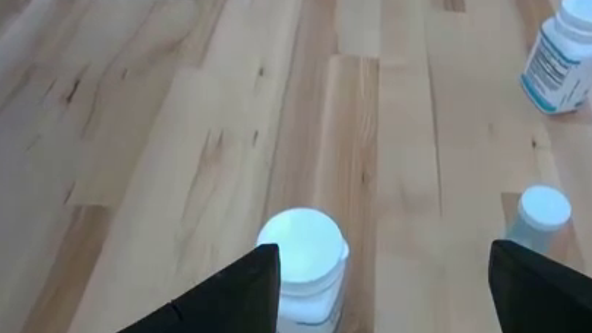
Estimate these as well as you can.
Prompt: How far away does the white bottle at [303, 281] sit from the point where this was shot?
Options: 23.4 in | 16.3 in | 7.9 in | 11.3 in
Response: 7.9 in

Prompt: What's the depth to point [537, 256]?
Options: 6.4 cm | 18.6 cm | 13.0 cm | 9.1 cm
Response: 9.1 cm

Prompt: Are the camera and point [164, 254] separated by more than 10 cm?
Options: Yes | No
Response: Yes

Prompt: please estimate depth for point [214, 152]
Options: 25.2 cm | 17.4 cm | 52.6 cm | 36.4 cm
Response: 36.4 cm

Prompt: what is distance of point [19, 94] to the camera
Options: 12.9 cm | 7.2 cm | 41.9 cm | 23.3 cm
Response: 41.9 cm

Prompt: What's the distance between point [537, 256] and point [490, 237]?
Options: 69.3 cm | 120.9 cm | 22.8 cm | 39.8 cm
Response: 22.8 cm

